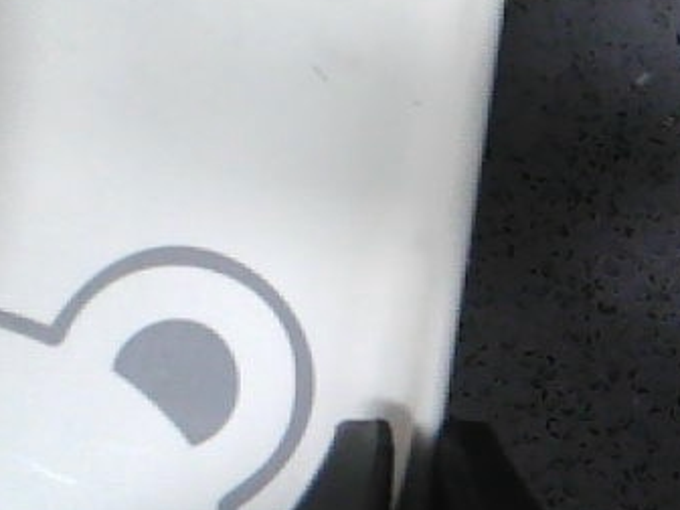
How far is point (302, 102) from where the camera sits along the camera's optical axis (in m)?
0.138

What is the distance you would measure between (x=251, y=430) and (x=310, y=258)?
25 mm

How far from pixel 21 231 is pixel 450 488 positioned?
0.073 metres

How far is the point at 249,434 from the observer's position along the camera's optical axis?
0.448 ft

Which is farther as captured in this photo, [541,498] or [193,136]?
[541,498]

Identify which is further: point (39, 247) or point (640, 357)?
point (640, 357)

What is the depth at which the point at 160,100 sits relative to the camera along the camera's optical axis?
0.140m

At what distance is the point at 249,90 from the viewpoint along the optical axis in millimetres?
139

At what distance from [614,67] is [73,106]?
0.130 metres

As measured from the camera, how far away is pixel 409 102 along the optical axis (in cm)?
13.8

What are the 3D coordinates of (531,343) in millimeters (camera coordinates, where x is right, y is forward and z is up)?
(42, 217, -19)

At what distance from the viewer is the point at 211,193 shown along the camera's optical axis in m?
0.139

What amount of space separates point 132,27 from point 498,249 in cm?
10.8

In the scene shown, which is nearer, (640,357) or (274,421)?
(274,421)

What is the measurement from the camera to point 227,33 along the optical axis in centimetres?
13.9

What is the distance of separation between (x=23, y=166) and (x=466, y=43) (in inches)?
2.47

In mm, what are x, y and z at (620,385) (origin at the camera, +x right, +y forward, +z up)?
(60, 213, -28)

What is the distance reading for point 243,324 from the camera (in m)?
0.138

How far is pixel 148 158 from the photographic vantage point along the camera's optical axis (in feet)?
0.459

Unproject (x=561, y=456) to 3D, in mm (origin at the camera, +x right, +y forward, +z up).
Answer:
(47, 210, -43)
